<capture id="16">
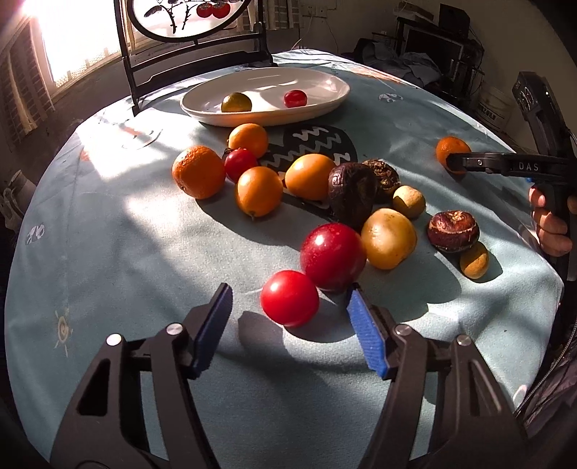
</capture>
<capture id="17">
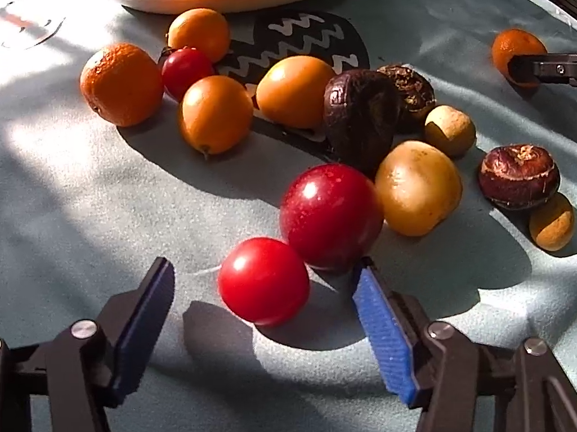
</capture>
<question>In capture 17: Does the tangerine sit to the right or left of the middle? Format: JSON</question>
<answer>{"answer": "right"}</answer>
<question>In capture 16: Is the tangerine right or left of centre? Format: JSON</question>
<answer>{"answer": "right"}</answer>
